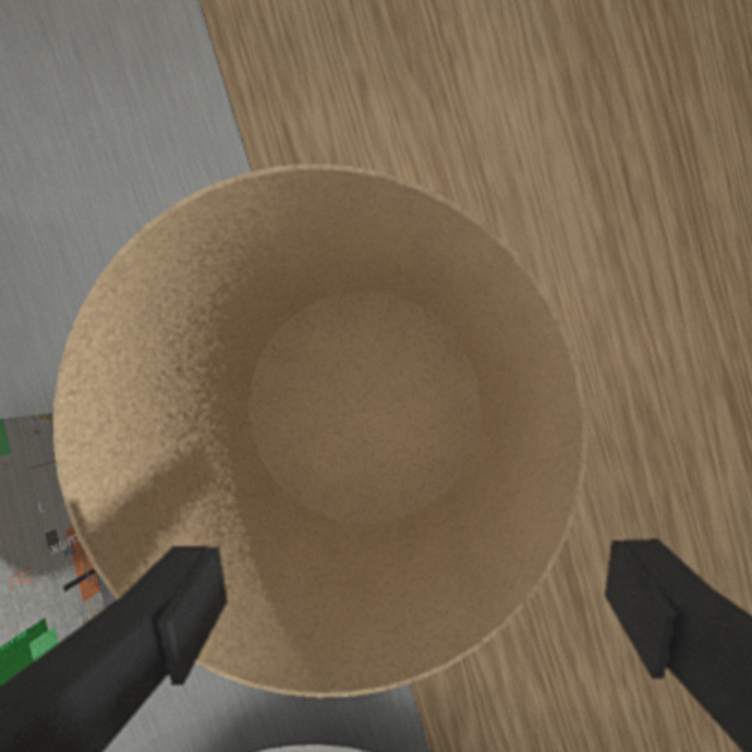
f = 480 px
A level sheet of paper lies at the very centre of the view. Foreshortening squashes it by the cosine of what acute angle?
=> 6 degrees
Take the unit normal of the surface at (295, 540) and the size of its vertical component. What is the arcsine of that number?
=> 13 degrees
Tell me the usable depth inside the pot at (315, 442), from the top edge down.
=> 97 millimeters
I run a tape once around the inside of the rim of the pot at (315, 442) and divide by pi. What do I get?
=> 139 millimeters
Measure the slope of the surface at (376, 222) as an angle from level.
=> 83 degrees
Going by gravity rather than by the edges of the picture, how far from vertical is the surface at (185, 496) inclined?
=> 9 degrees
